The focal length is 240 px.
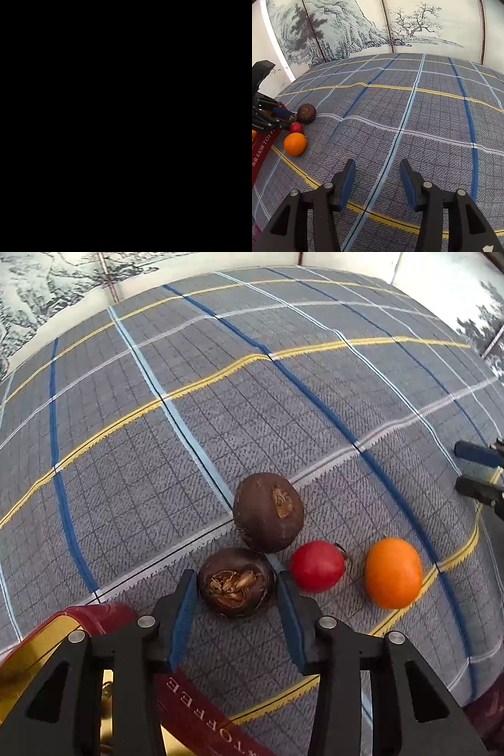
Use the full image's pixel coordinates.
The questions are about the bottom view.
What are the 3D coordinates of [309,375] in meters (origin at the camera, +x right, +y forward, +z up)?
(0.050, 0.180, 0.110)

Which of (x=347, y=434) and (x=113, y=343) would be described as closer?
(x=347, y=434)

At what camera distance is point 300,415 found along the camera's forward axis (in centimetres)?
16.3

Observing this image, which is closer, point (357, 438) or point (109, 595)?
point (109, 595)

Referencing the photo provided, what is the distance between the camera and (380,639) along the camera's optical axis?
69mm

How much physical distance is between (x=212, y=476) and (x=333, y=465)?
0.259ft

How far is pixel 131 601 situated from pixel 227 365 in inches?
7.54

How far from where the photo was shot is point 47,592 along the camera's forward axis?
0.372 ft

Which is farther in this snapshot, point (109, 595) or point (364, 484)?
point (364, 484)

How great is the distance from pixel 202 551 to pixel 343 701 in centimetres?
10.5

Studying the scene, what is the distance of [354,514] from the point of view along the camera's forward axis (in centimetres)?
14.1

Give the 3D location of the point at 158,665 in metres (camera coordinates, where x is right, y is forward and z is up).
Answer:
(-0.029, 0.059, -0.051)

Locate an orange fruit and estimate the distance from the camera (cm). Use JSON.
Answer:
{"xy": [393, 573], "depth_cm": 10.8}

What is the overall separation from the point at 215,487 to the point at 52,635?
0.122 metres

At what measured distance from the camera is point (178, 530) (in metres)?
0.133

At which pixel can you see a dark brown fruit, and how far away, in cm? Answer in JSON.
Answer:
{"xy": [235, 582], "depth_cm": 10.5}

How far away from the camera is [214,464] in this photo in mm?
148

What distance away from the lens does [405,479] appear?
0.152 m

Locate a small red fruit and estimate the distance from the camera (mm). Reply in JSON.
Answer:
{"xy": [317, 566], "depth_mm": 108}

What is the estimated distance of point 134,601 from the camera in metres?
0.119
